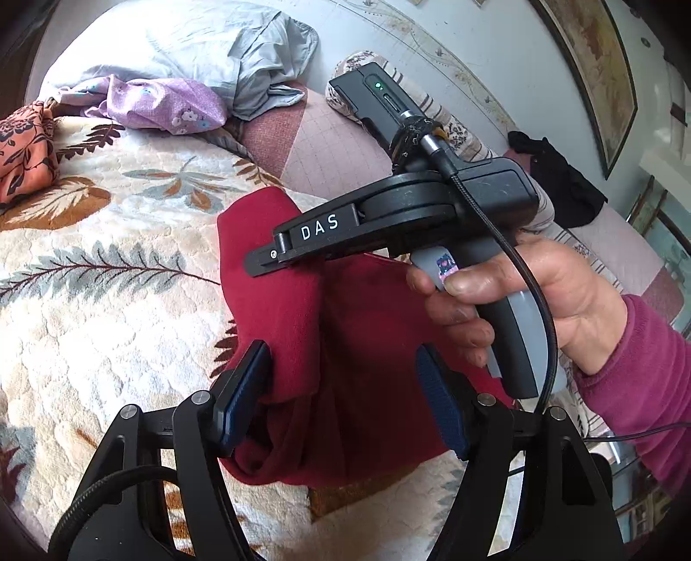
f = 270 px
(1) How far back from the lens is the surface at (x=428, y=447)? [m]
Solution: 0.181m
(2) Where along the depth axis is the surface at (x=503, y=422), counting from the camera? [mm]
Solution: 61mm
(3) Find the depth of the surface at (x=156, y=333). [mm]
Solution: 154mm
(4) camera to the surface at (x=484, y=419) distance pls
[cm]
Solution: 6.5cm
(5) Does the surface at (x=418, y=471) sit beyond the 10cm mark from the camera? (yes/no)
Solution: yes
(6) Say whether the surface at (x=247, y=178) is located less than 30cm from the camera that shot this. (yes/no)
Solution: no
